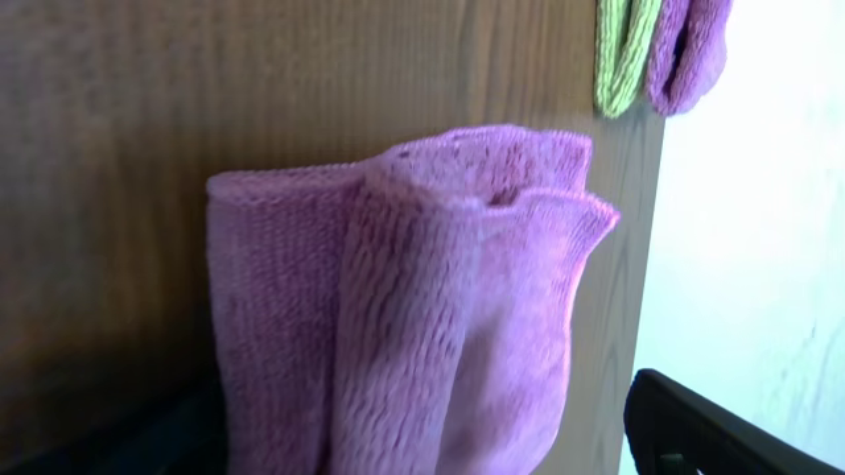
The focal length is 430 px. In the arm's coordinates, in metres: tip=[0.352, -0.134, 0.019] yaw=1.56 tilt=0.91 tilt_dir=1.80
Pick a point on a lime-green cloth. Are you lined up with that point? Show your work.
Lime-green cloth: pixel (621, 52)
Where the gripper would land if lowered vertically: (319, 339)
Offset right in the picture ≈ 0.197 m
Offset up in the picture ≈ 0.096 m
Picture right, in the arm's axes = (cos(yaw), sin(yaw)) = (cos(1.56), sin(1.56)) = (0.011, 1.000)
Picture up, in the arm's axes = (-sin(yaw), cos(yaw)) = (-1.000, 0.011)
Move = offset right × picture right + offset up × picture up = 0.197 × (0.011, 1.000) + 0.096 × (-1.000, 0.011) = (-0.094, 0.198) m
Target = tip + move = (0.352, -0.134) + (-0.094, 0.198) = (0.258, 0.064) m
Distance to move = √((-0.094)² + 0.198²) = 0.219 m
Lined up (within 0.02 m)? 0.219 ≥ 0.02, so no
